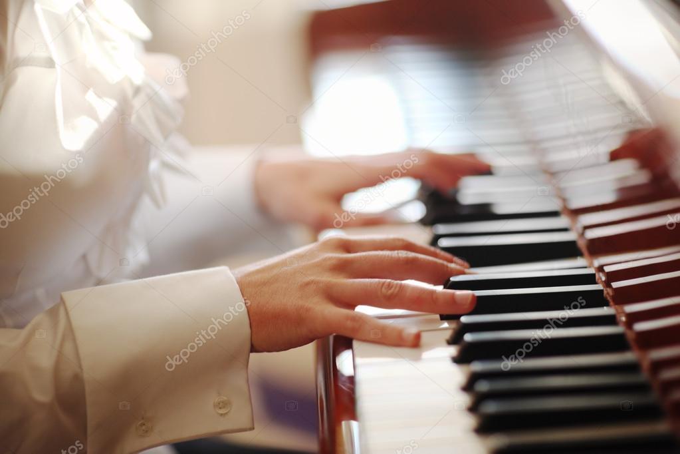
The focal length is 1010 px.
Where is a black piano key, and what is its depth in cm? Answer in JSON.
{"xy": [566, 411], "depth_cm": 51.7}
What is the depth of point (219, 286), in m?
0.636
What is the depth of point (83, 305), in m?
0.618
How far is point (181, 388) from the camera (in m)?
0.626
